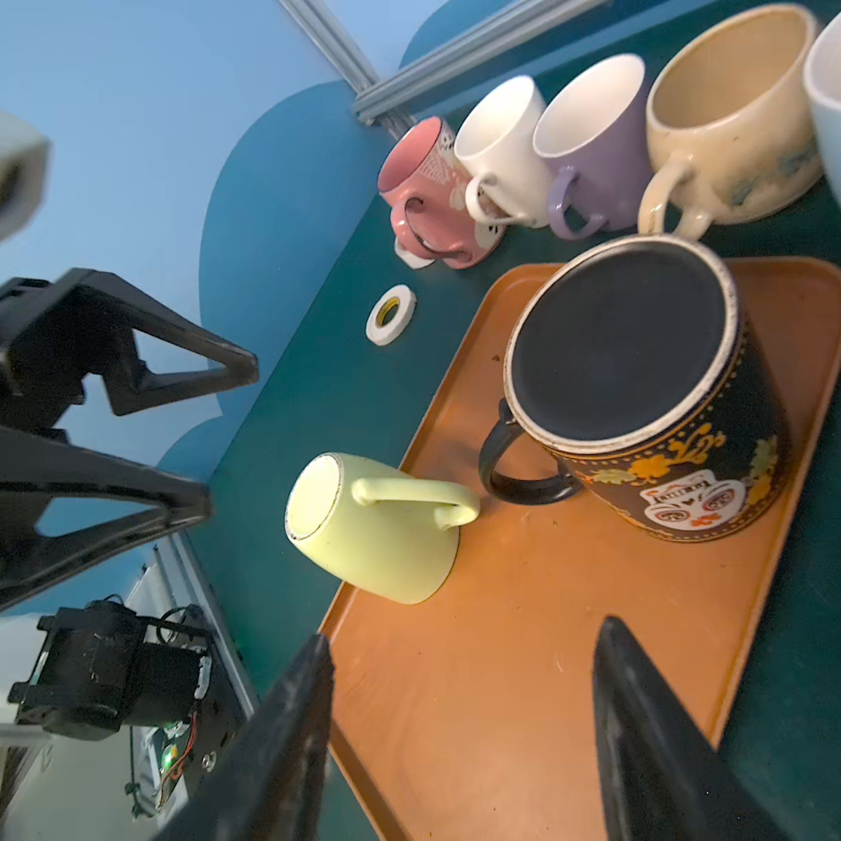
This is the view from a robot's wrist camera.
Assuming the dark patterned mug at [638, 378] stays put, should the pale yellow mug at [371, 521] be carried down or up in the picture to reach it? up
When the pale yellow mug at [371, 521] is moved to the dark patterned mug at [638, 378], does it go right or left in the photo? right
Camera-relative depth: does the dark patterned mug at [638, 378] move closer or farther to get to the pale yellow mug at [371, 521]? farther
